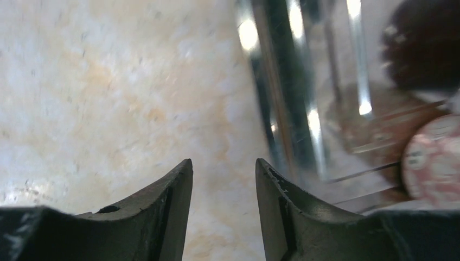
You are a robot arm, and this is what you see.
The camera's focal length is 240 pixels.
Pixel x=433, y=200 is 4.0 cm above the countertop.
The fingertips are 4.2 cm off the countertop.
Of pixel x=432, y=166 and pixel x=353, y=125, pixel x=432, y=166 is higher.
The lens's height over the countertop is 18.0 cm.
